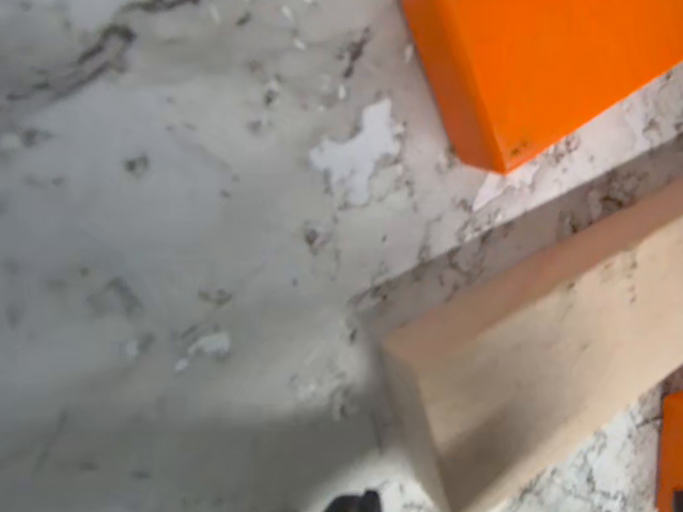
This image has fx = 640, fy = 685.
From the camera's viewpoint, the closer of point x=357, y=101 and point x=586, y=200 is point x=357, y=101.
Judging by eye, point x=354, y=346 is 111 millimetres from the camera.
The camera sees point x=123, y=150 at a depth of 93 millimetres.
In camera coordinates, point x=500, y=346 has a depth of 100 millimetres.
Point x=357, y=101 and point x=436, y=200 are 21 millimetres apart.
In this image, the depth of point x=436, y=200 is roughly 110 millimetres.
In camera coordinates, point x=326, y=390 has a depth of 111 millimetres.
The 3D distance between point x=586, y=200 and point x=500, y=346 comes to 40 millimetres.
